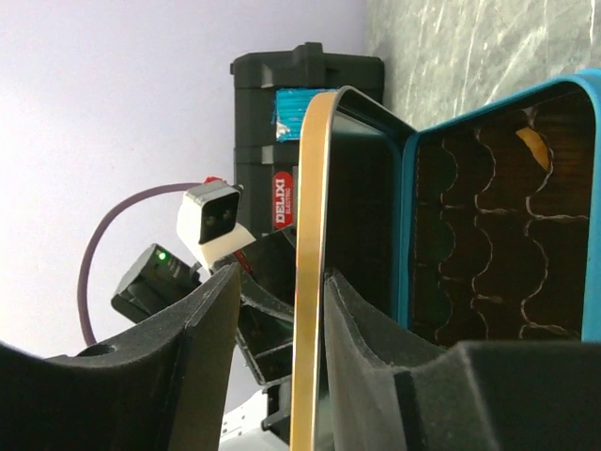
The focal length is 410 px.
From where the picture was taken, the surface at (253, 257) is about 13.3in away.
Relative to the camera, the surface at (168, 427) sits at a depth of 2.7in.
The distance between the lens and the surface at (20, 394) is 1.4in.
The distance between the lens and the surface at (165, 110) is 29.1in.
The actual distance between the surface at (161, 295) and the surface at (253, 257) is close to 3.6in.
